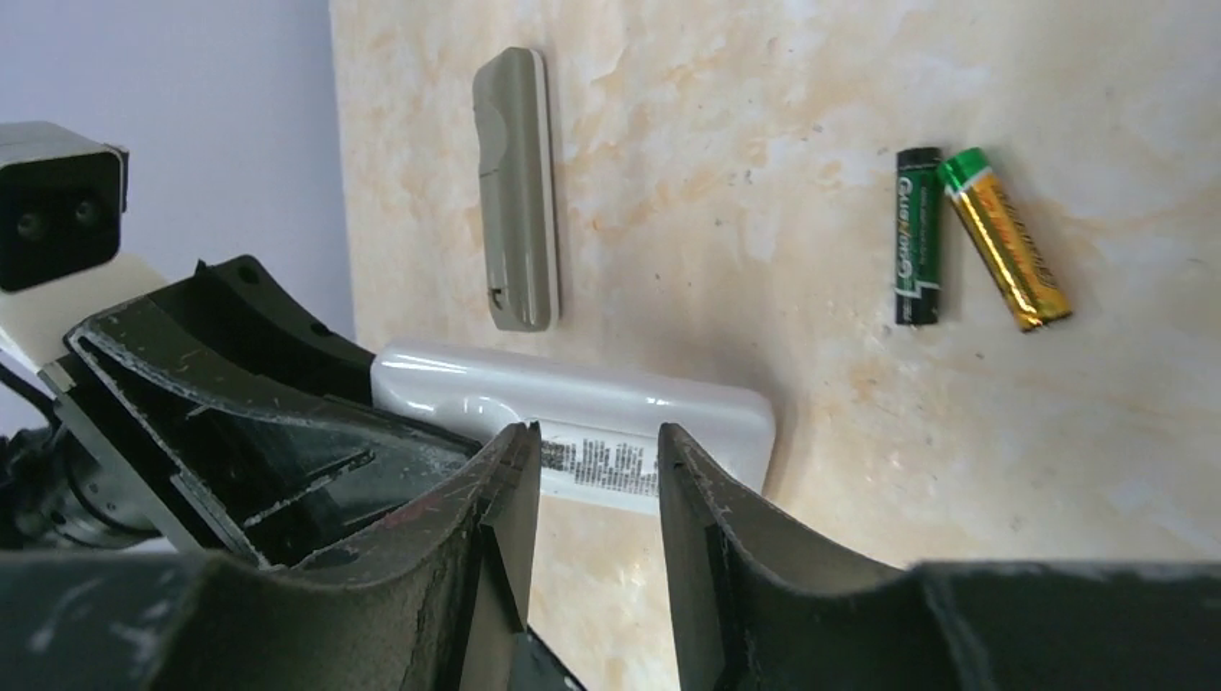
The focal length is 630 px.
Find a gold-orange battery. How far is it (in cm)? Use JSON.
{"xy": [1035, 301], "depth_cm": 13.0}
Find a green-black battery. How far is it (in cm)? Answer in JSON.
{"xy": [917, 187], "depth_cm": 14.7}
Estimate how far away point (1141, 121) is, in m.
0.119
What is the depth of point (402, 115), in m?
0.454
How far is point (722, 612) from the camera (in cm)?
7.3
